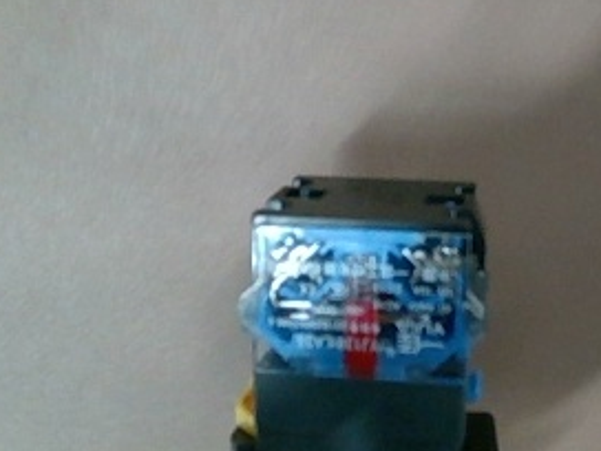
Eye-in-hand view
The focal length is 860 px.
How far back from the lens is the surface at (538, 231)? 16.5 cm
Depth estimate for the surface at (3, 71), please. 17.7 cm
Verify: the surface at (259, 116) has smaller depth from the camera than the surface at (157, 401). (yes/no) Yes
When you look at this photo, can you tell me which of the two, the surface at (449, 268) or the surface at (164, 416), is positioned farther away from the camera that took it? The surface at (164, 416)
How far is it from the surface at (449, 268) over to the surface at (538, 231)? 5.1 cm
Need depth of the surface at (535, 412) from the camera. 18.0 cm
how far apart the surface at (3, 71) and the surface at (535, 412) 12.9 cm
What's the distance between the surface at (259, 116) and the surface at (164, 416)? 7.4 cm
